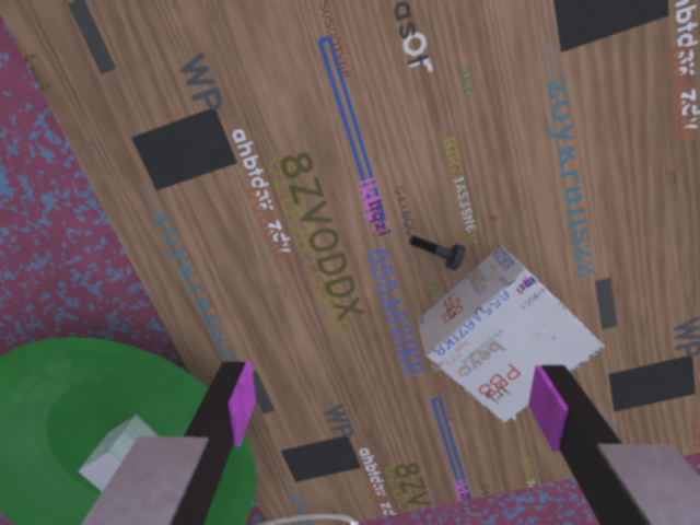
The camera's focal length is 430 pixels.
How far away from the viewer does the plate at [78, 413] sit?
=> 11.2 inches
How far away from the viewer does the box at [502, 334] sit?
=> 8.3 inches
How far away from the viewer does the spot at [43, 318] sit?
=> 10.5 inches
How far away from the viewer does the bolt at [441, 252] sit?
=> 9.0 inches
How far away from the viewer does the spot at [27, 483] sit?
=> 11.6 inches
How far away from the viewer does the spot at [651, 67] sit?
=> 8.0 inches
